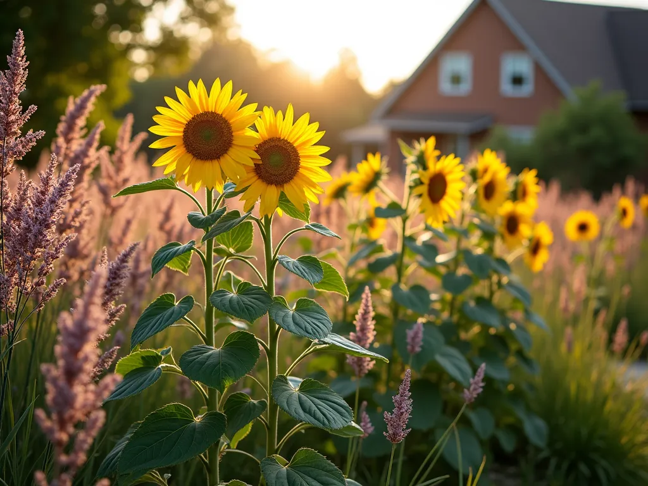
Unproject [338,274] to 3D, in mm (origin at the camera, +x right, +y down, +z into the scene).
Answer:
(38, 85, 1769)

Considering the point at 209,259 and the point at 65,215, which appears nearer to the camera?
the point at 209,259

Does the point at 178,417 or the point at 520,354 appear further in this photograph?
the point at 520,354

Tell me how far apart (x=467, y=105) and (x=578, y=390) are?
2468cm

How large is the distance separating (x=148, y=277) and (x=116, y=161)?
1.83 ft

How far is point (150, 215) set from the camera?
16.5 feet

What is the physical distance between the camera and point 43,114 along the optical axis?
16703 millimetres

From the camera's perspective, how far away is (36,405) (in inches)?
89.5

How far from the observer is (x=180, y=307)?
1553mm

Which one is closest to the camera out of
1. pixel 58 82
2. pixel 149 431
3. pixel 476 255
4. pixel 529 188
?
pixel 149 431

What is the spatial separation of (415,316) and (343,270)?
543 millimetres

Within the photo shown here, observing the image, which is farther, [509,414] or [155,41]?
[155,41]

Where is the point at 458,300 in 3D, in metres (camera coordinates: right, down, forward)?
(0.69, 0.29, 3.37)

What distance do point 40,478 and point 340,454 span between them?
7.61ft

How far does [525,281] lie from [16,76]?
5497mm

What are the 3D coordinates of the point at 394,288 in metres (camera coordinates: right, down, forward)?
(0.31, 0.20, 2.85)

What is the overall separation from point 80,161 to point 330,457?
1.75 meters

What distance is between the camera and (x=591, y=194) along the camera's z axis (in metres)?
17.5

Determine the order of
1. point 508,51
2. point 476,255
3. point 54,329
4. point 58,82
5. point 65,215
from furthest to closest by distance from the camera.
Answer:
1. point 508,51
2. point 58,82
3. point 476,255
4. point 54,329
5. point 65,215

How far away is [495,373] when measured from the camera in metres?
3.04

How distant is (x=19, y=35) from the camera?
154 cm

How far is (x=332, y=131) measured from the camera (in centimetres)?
4353

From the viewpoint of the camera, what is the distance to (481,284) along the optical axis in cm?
386
